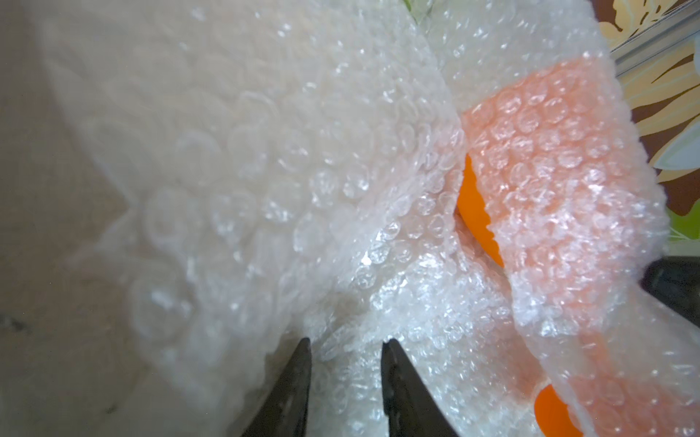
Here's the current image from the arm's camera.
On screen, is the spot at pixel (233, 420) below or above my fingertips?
Below
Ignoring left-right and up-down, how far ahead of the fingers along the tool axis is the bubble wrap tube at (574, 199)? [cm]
Approximately 3.9 cm
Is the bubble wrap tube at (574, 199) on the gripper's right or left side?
Right
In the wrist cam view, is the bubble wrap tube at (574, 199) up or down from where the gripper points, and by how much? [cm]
Up: 4.4 cm
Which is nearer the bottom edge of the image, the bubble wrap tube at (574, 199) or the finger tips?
The finger tips
